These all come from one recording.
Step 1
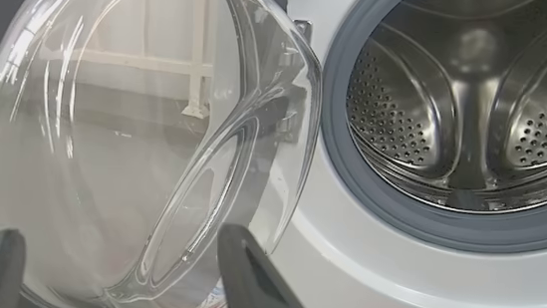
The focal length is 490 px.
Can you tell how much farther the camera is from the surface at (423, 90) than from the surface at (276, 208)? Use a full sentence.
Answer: The extra depth of the surface at (423, 90) over the surface at (276, 208) is 48.5 cm.
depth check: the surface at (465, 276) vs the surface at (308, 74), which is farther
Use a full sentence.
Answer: Of the two, the surface at (465, 276) and the surface at (308, 74), the farther is the surface at (465, 276).
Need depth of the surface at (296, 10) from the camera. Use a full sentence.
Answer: Judging by eye, the surface at (296, 10) is 56.3 cm from the camera.
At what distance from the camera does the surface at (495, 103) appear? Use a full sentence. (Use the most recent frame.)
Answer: The camera sees the surface at (495, 103) at a depth of 89.5 cm.
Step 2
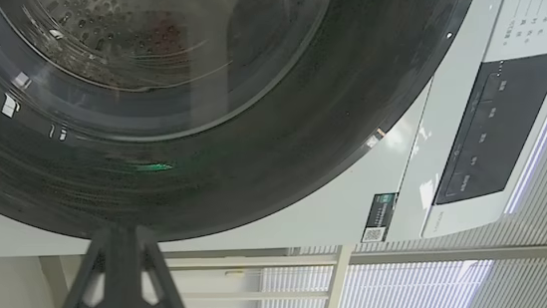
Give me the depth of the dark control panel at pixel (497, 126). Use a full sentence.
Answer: The camera sees the dark control panel at pixel (497, 126) at a depth of 51.8 cm.
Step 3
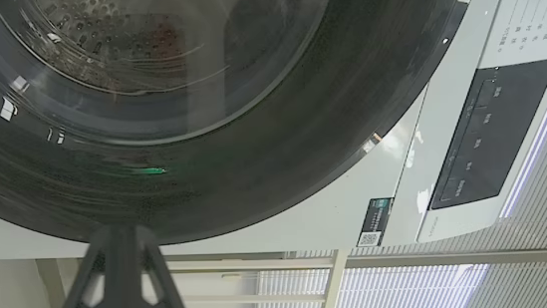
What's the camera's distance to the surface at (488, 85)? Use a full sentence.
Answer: The surface at (488, 85) lies at roughly 49.2 cm from the camera.
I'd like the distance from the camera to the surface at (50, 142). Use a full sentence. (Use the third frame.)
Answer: The camera is separated from the surface at (50, 142) by 40.2 cm.
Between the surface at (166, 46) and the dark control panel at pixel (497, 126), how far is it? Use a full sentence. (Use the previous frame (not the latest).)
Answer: The dark control panel at pixel (497, 126) and the surface at (166, 46) sit about 31.6 cm from each other.
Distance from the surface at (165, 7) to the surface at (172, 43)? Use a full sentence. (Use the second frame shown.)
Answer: The distance separating the surface at (172, 43) and the surface at (165, 7) is roughly 3.2 cm.
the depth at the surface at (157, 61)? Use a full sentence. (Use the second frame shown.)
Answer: The z-distance from the camera to the surface at (157, 61) is 43.2 cm.
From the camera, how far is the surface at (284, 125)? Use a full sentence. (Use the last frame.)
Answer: The surface at (284, 125) appears at a camera distance of 42.7 cm.
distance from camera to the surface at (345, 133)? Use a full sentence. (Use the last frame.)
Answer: From where the picture was taken, the surface at (345, 133) is about 40.6 cm away.
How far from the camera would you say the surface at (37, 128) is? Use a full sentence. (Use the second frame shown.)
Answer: The range from the camera to the surface at (37, 128) is 39.8 cm.
